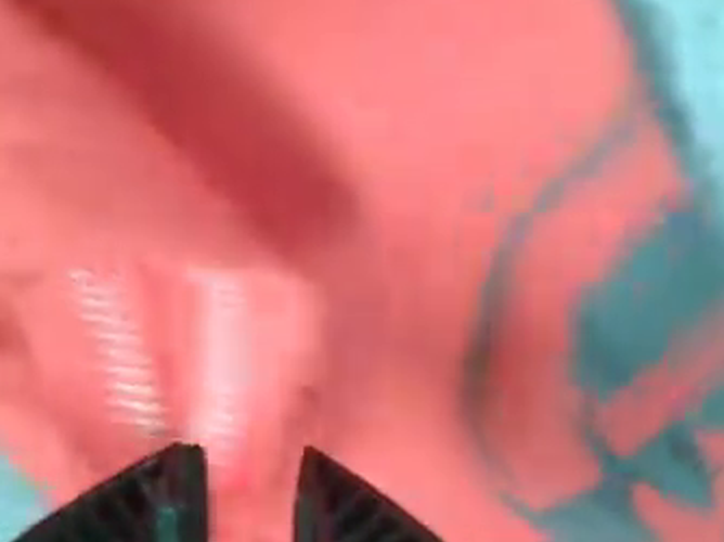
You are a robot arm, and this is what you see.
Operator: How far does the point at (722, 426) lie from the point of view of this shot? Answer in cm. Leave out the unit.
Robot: 16.8
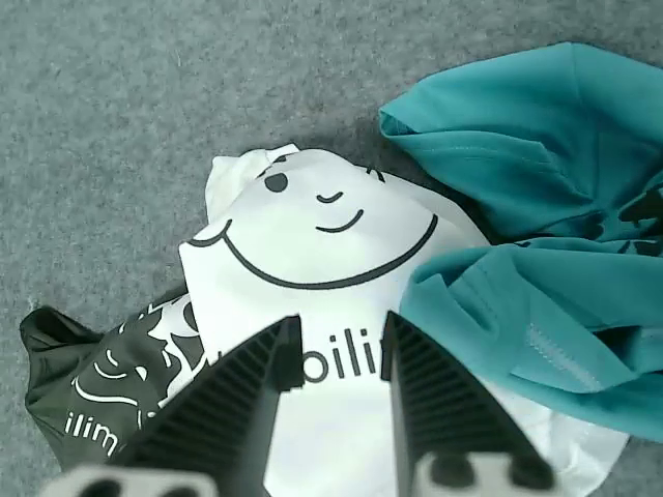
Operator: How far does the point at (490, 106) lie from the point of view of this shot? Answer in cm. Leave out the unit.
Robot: 25.5
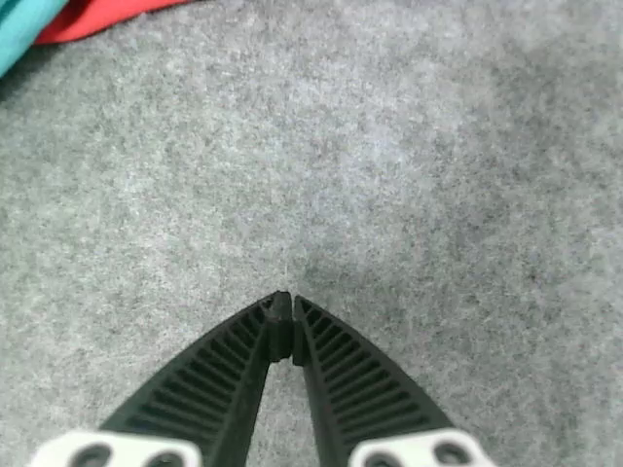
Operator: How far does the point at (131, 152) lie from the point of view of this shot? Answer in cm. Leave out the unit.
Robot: 14.5
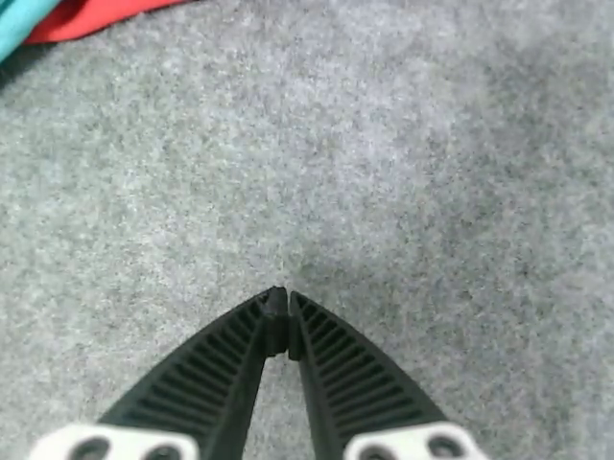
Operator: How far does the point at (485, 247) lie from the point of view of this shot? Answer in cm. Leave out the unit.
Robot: 13.9
